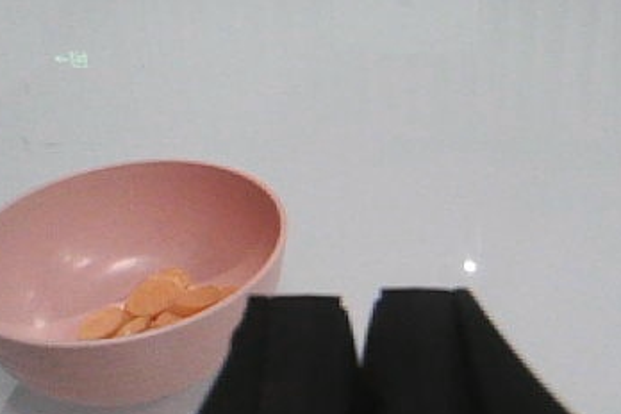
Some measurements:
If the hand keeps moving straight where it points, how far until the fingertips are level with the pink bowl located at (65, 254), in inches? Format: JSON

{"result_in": 10.3}

